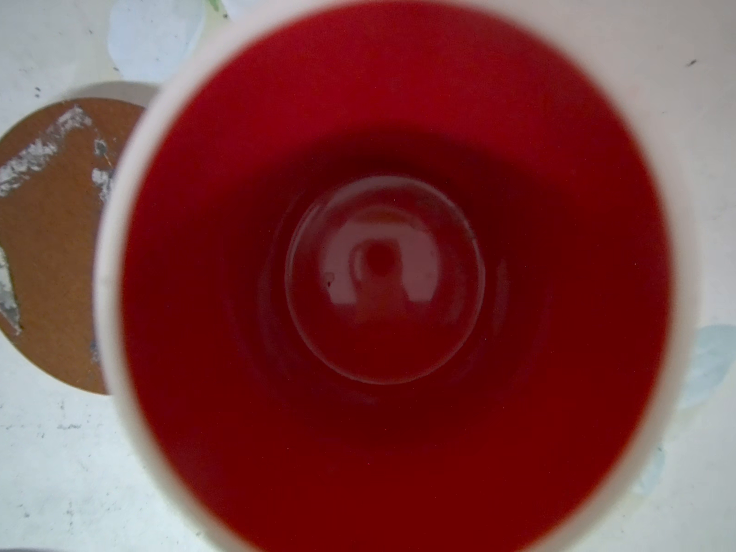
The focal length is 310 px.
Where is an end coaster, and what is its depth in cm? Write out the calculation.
Location: (46, 173)
Endpoints: (29, 360), (63, 102)
Span in pixels = √((63 − 29)² + (360 − 102)²) = 260 px
Physical span ≈ 9.6 cm
Distance = focal length × physical span ÷ span in pixels = 310 × 9.6 ÷ 260 = 11.4 cm
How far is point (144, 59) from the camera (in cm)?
12.5
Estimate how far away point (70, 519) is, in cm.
14.7
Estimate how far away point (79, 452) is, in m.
0.14
